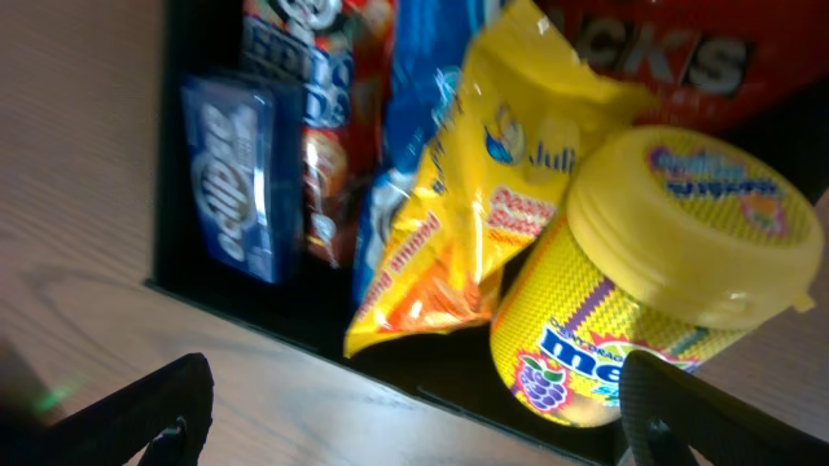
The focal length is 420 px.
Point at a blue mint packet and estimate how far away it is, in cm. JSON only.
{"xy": [242, 109], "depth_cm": 13.5}
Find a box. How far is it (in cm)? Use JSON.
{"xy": [433, 366], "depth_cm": 16.8}
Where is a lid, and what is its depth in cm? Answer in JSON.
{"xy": [694, 225], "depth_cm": 9.0}
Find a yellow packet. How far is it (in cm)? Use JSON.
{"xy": [539, 110], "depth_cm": 10.1}
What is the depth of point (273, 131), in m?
0.14
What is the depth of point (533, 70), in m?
0.10
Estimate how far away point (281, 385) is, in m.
0.28
